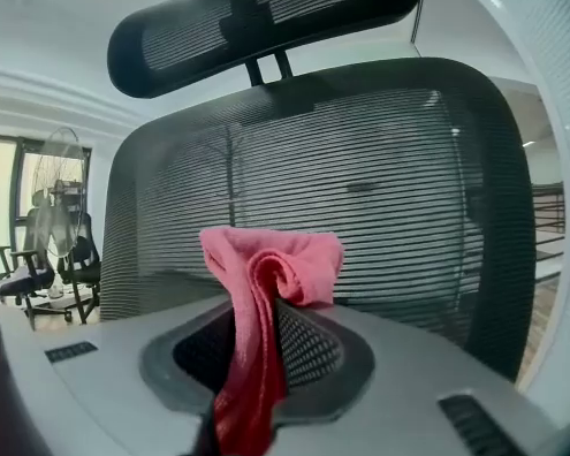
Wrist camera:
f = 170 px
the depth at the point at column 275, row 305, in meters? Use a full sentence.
The camera is separated from the point at column 275, row 305 by 0.101 meters.
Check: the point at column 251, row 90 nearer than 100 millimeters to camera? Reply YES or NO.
NO.
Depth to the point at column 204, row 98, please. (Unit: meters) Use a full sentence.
The point at column 204, row 98 is at a depth of 1.717 meters.
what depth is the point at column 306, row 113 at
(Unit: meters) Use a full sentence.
Looking through the camera, the point at column 306, row 113 is about 0.166 meters away.
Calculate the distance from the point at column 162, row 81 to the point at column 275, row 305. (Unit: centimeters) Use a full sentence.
distance from the point at column 162, row 81 to the point at column 275, row 305 is roughly 27.4 centimeters
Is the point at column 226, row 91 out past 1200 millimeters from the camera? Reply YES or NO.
YES.
